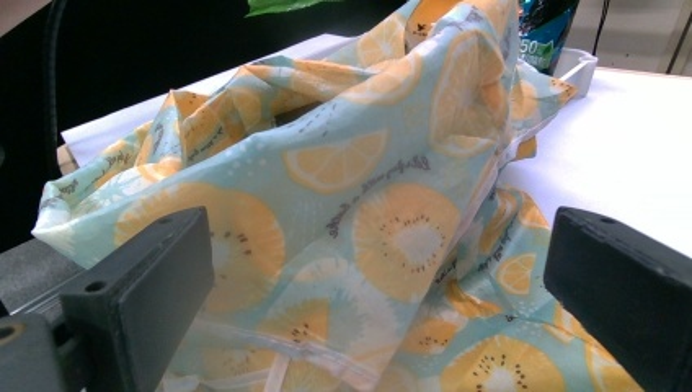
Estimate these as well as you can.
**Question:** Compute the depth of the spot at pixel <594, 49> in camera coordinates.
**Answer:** 1.261 meters

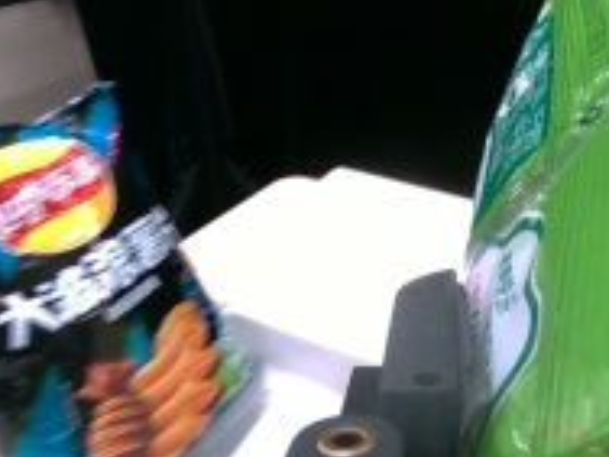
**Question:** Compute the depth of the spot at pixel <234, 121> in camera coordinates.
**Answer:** 1.703 meters

